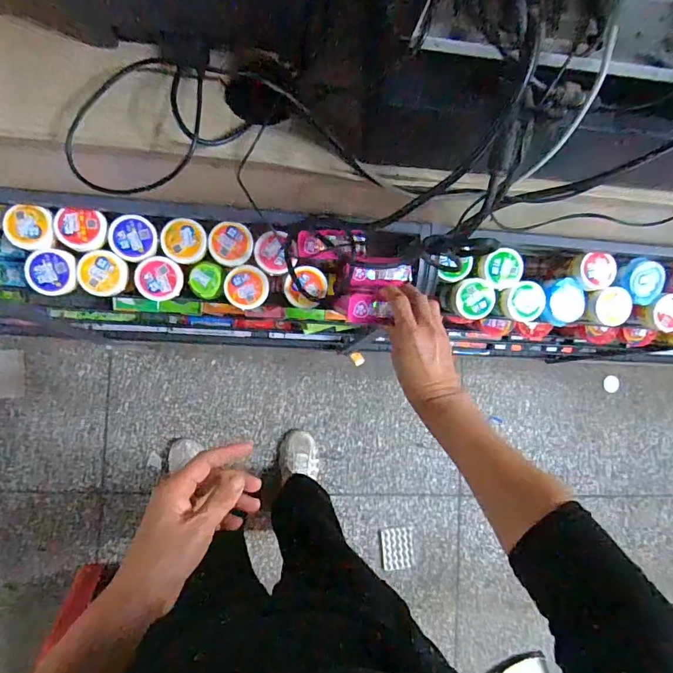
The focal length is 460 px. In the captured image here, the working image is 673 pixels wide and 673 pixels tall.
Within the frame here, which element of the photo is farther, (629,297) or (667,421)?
(667,421)

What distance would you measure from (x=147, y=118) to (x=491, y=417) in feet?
3.966

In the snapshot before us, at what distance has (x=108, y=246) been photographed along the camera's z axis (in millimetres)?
544

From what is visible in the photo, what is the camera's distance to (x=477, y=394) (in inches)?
54.58

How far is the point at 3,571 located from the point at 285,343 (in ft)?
3.119

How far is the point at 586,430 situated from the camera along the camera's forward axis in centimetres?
143.9

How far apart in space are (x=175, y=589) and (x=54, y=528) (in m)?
1.081

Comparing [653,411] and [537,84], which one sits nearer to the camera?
[537,84]

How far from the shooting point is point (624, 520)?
4.732 ft

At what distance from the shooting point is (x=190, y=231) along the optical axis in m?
0.553

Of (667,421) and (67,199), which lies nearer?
(67,199)

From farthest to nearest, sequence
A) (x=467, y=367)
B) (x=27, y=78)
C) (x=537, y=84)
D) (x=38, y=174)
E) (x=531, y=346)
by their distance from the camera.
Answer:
(x=467, y=367) > (x=531, y=346) > (x=38, y=174) > (x=27, y=78) > (x=537, y=84)

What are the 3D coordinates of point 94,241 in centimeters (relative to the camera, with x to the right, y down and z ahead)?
(-28.5, -11.2, 53.7)

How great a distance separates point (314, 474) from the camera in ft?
4.074

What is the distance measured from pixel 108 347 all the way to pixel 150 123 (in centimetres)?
94.7

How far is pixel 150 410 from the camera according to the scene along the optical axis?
1237 mm

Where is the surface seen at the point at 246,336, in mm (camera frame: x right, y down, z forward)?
(-199, -1, 1006)

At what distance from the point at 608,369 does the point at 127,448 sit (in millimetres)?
1470

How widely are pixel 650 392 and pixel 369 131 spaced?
148.8 cm

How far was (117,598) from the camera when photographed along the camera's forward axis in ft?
1.052

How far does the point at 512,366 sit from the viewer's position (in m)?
1.399

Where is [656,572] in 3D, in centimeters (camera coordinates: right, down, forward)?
(101.1, 74.6, 144.1)

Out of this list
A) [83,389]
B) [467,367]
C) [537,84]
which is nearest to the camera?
[537,84]
